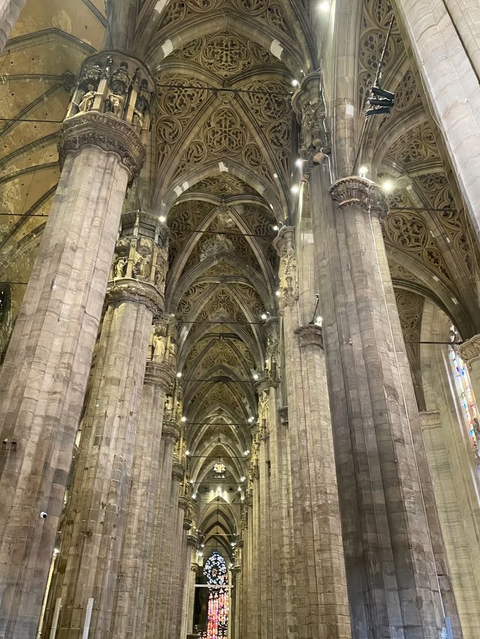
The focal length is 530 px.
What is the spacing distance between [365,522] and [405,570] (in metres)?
0.80

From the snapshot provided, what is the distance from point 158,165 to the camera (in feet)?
58.1

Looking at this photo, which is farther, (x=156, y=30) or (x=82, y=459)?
(x=156, y=30)

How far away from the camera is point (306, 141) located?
1230 cm

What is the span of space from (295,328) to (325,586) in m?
6.53

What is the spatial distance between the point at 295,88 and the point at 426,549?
12296 millimetres

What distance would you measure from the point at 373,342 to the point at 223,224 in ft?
45.5

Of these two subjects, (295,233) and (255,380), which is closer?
(295,233)

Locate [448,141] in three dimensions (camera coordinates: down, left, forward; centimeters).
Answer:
(-158, -185, 473)

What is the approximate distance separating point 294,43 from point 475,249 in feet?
33.4

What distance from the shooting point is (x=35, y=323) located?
25.9 ft

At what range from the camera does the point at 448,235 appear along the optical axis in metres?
16.6

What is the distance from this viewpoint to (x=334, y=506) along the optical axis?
1201 centimetres

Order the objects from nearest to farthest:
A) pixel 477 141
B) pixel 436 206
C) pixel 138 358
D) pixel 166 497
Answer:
pixel 477 141 < pixel 138 358 < pixel 436 206 < pixel 166 497

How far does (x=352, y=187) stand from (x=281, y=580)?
40.0 feet

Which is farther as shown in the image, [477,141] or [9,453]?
[9,453]

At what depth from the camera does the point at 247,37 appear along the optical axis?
15.9 meters

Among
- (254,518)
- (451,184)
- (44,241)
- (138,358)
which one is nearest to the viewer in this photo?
(451,184)

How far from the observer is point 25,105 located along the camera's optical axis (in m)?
16.4

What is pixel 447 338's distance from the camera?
20422 mm

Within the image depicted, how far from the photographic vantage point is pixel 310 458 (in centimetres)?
1284

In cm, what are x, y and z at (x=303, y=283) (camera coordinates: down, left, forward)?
(-103, -182, 1526)

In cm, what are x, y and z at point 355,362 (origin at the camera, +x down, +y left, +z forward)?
(73, -193, 891)
